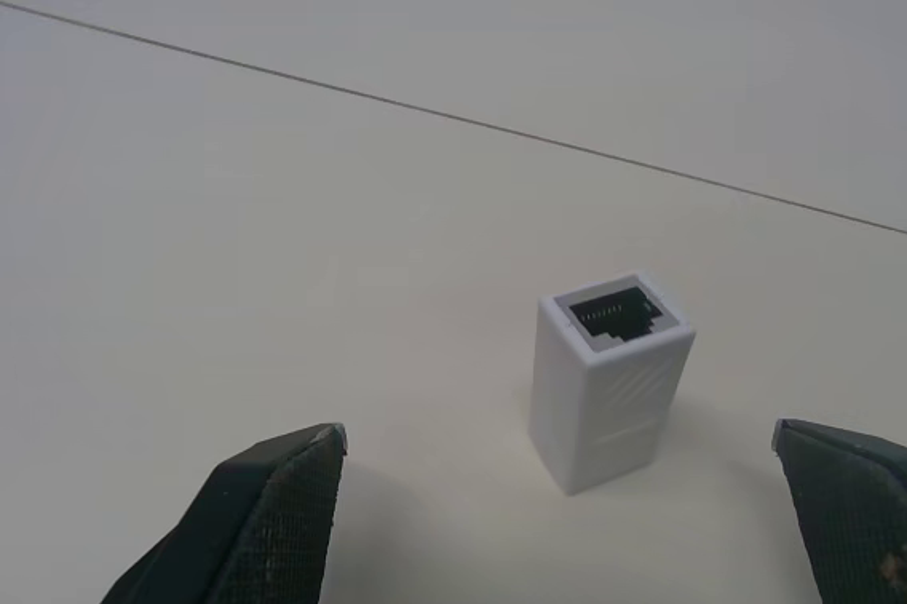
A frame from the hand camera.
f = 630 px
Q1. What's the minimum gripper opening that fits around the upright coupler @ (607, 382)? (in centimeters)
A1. 2.6cm

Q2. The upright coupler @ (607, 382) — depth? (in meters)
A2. 0.099m

